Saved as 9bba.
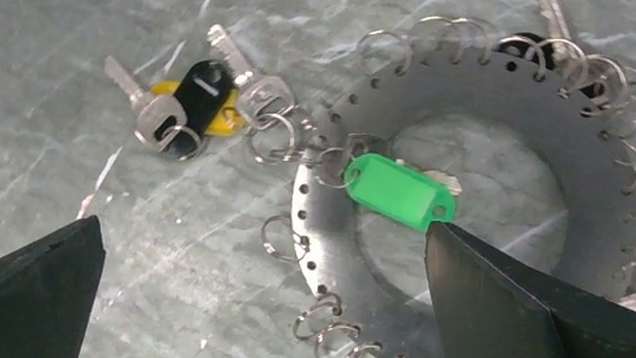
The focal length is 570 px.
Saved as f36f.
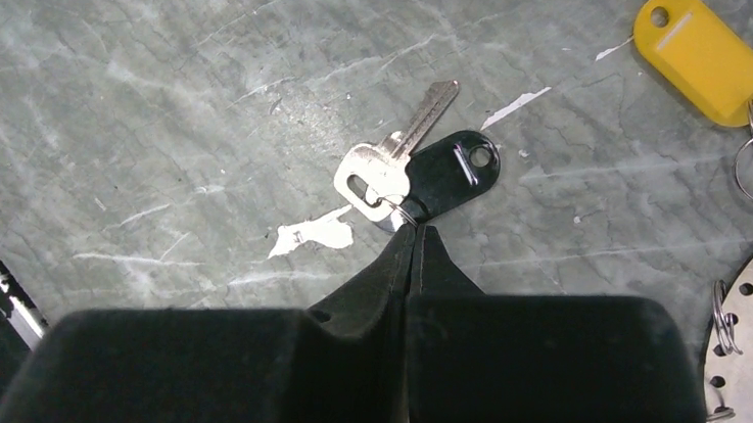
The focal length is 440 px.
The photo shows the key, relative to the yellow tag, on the left.
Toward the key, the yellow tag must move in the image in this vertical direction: down.
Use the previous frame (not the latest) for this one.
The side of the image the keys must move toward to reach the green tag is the right.
